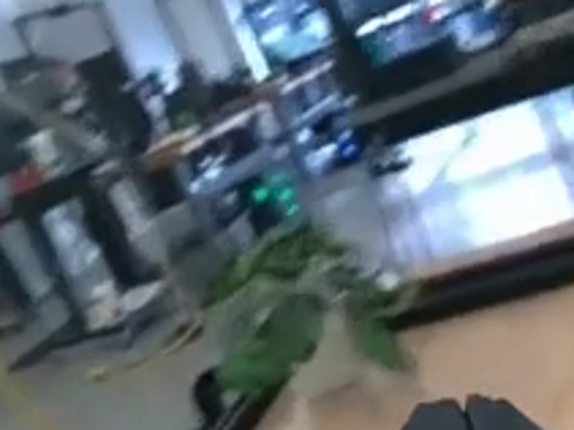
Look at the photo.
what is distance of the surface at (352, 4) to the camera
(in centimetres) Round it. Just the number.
117

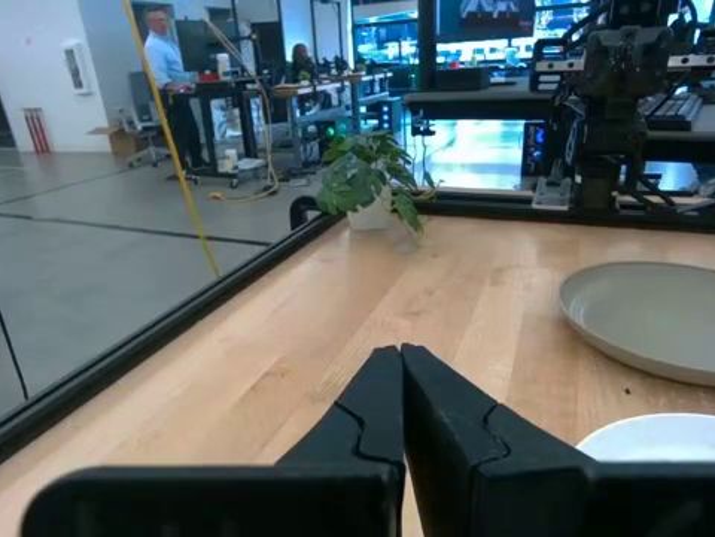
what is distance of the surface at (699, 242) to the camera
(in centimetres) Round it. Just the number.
59

